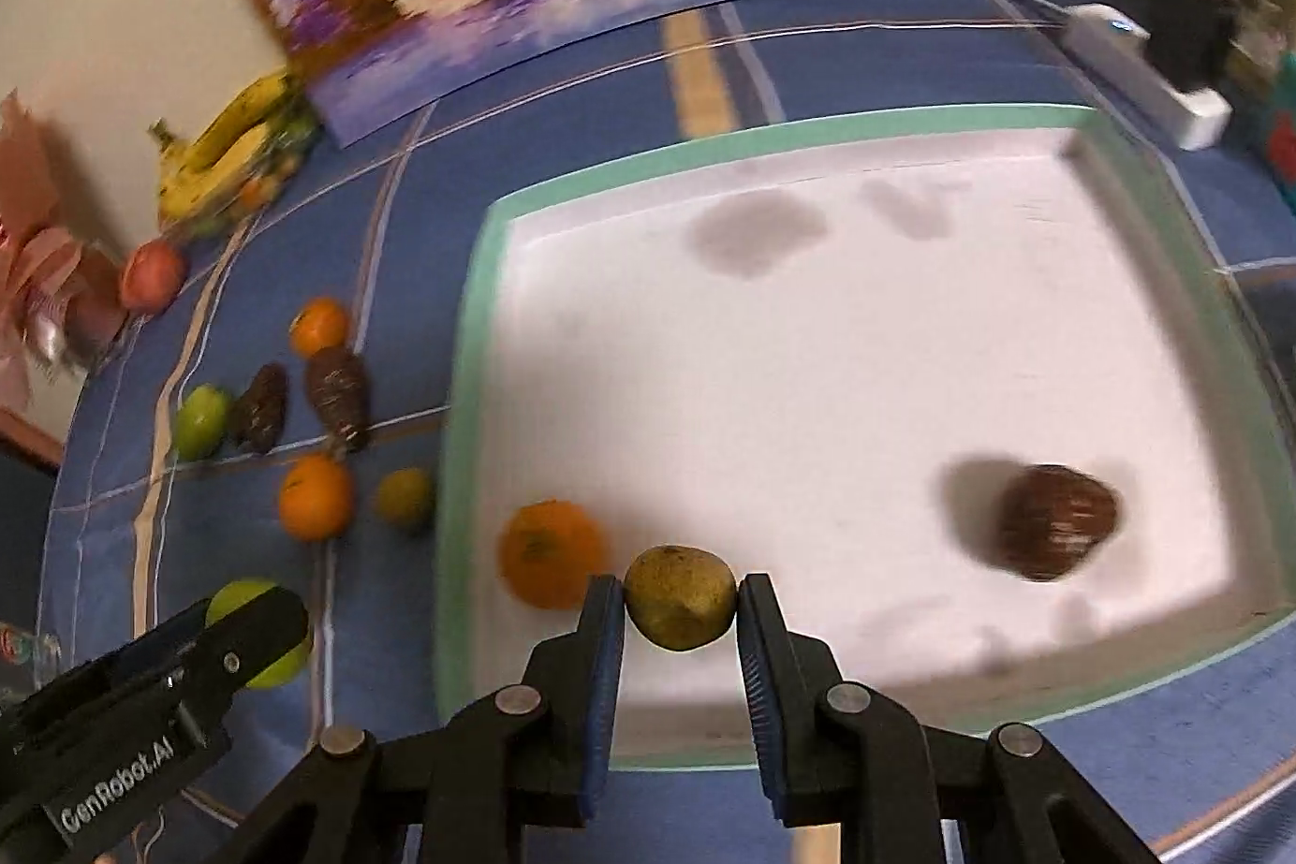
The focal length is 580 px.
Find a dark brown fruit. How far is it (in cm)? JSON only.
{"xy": [1056, 522], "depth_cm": 13.2}
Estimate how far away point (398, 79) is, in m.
0.35
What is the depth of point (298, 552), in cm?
23.6
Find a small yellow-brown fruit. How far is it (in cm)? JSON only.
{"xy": [682, 597], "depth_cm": 11.1}
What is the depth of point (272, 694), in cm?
20.9
